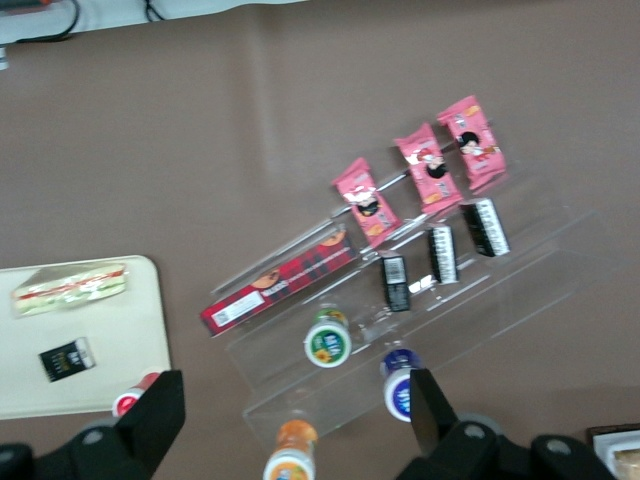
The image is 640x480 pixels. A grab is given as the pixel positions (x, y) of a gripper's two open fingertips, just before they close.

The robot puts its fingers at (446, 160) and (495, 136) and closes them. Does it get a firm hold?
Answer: Yes

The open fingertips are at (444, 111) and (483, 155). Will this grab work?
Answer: No

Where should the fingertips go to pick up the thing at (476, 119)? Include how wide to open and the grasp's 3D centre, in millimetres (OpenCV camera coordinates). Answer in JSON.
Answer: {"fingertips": [[440, 149], [498, 140]], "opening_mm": 87, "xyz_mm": [216, -143, 572]}

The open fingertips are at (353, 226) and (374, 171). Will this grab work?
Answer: No

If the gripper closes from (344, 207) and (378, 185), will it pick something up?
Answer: Yes

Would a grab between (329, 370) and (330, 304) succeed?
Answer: Yes

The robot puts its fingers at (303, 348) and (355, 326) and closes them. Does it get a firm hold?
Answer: Yes

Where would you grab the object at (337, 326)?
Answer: [[300, 333], [358, 342]]

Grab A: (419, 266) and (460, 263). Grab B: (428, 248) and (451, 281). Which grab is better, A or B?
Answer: A

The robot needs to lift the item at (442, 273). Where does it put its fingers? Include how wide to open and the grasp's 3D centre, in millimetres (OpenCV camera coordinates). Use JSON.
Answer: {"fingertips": [[419, 255], [457, 248]], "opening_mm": 51, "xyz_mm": [152, 16, 511]}

